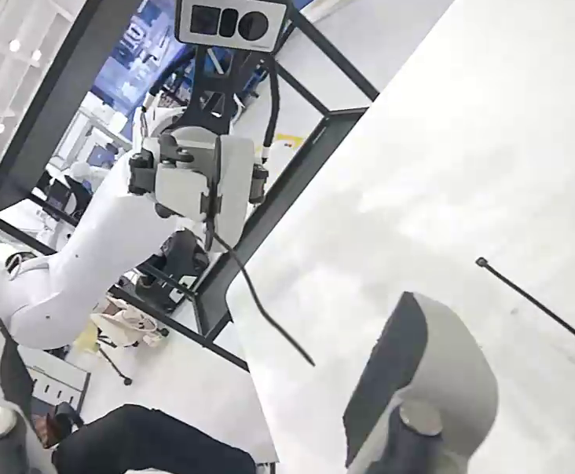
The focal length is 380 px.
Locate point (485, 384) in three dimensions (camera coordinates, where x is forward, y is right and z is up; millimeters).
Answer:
(83, 40, -30)

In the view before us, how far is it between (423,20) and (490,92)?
179.7 centimetres

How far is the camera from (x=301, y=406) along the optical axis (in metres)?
0.328

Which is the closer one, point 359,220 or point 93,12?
point 359,220

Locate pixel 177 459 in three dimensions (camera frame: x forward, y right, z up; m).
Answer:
(0.810, -0.248, -0.513)

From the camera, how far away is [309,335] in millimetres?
380

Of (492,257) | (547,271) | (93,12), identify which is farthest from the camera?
(93,12)

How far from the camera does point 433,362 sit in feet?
0.272

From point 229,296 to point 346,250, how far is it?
20.8 cm

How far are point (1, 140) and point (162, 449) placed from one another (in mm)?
4774

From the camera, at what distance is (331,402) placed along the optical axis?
1.017 ft

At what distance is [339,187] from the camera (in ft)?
1.685

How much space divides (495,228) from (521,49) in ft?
0.654

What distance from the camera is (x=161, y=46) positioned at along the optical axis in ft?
8.512

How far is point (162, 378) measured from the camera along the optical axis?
191.0 cm

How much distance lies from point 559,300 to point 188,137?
0.247 m

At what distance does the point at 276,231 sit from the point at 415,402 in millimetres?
495

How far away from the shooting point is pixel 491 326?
0.261m

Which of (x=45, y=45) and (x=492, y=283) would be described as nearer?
(x=492, y=283)

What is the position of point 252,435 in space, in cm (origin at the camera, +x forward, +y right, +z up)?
(119.5, -11.3, -64.6)

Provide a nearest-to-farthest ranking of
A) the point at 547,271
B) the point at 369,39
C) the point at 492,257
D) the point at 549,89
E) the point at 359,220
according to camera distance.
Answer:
the point at 547,271 → the point at 492,257 → the point at 549,89 → the point at 359,220 → the point at 369,39

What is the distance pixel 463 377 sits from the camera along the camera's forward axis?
83 mm
